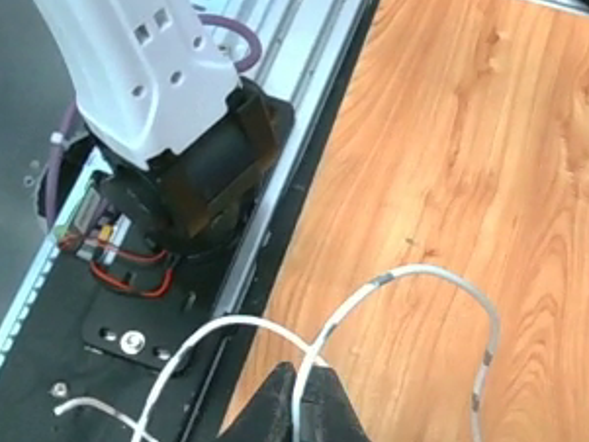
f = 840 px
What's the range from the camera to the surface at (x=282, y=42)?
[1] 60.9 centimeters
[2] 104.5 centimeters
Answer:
[1]
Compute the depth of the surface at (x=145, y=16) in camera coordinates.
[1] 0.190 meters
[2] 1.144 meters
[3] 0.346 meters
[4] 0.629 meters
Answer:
[3]
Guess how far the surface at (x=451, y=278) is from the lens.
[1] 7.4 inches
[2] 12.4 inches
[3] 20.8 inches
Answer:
[3]
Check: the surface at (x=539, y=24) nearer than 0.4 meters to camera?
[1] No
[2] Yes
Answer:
[1]
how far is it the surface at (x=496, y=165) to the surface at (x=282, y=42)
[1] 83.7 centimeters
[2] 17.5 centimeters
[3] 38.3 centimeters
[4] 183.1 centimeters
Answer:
[2]
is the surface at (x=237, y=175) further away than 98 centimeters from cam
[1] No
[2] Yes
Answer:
[1]
